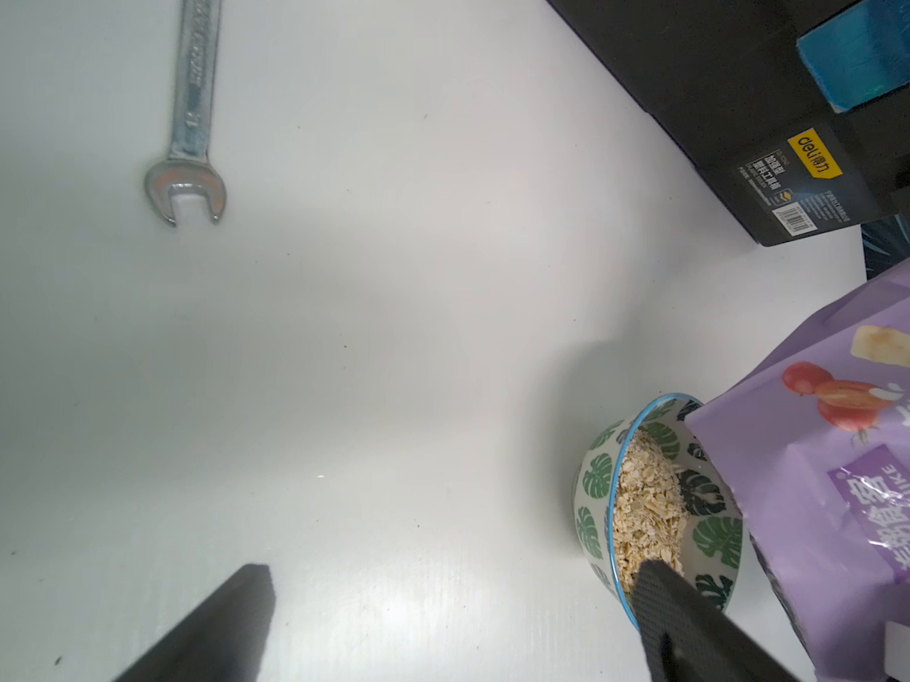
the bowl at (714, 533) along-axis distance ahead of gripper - 10.7 centimetres
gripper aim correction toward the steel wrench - Left: 10.5 centimetres, then up: 7.7 centimetres
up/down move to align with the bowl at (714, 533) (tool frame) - Down: 11.3 centimetres
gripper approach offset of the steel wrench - 10.6 centimetres
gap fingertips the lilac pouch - 18.7 centimetres
